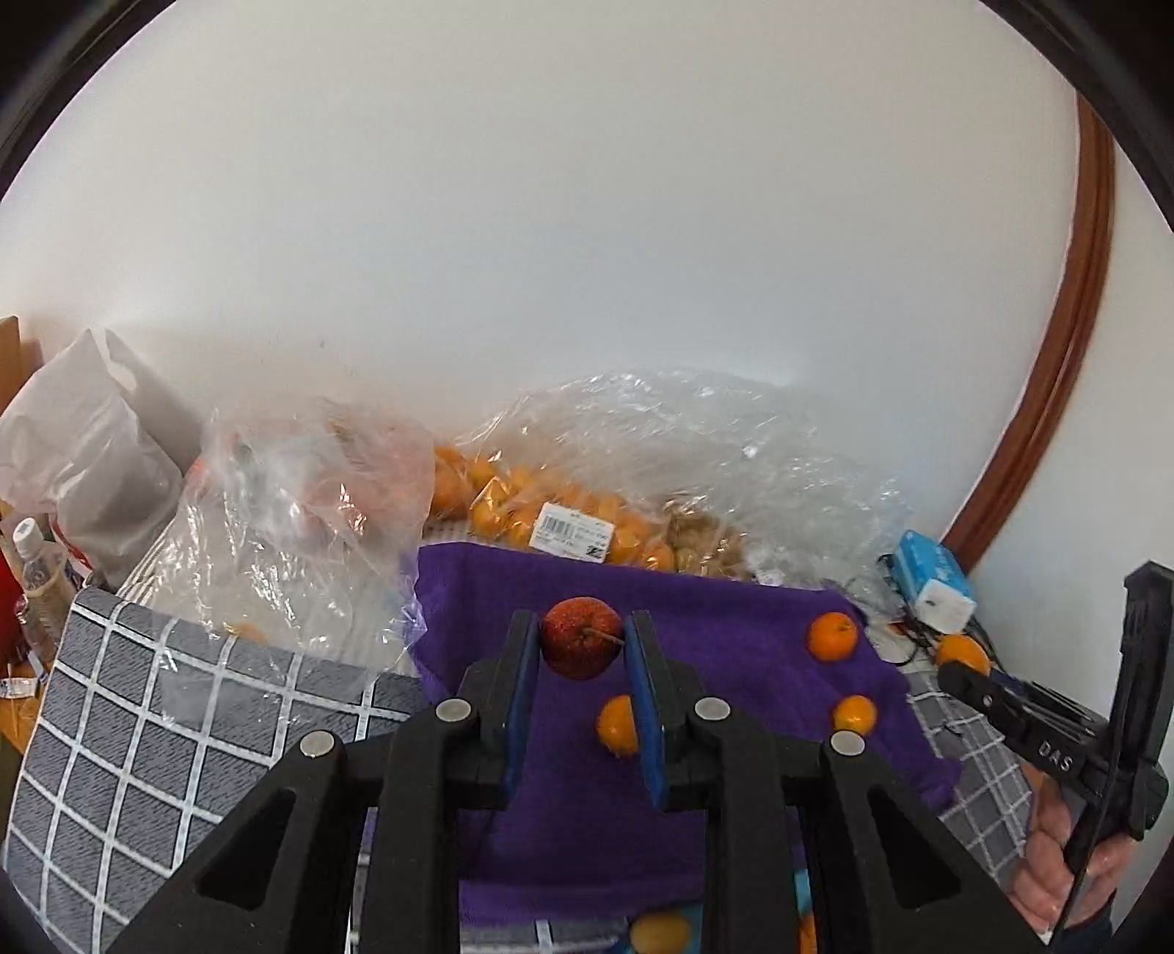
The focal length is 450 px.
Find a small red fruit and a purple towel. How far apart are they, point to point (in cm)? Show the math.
Small red fruit: at (582, 635), depth ≈ 11.7 cm
Purple towel: at (734, 661), depth ≈ 29.9 cm
Difference in the image plane ≈ 13.6 cm
Depth difference = 29.9 − 11.7 = 18.2 cm
Distance = √(difference in the image plane² + depth difference²) = √(13.6² + 18.2²) = 22.7 cm
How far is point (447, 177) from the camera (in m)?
0.286
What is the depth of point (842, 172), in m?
0.294
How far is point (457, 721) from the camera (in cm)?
7.4
